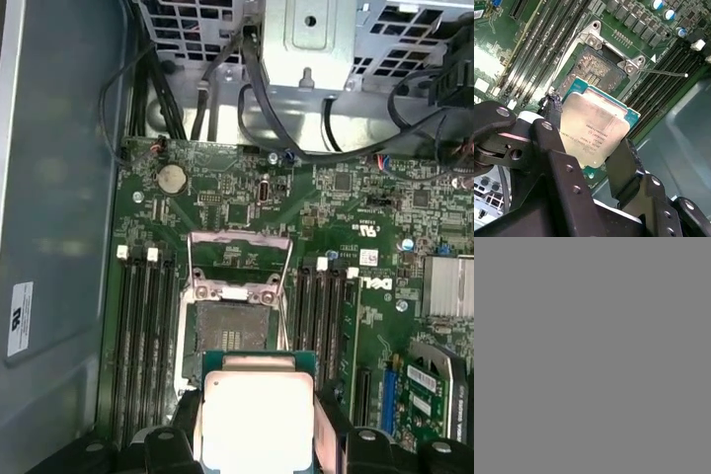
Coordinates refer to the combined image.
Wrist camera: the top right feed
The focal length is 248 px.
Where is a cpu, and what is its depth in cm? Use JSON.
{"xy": [593, 126], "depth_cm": 15.0}
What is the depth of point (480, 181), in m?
0.350
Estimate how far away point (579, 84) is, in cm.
14.2
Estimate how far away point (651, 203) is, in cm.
10.0
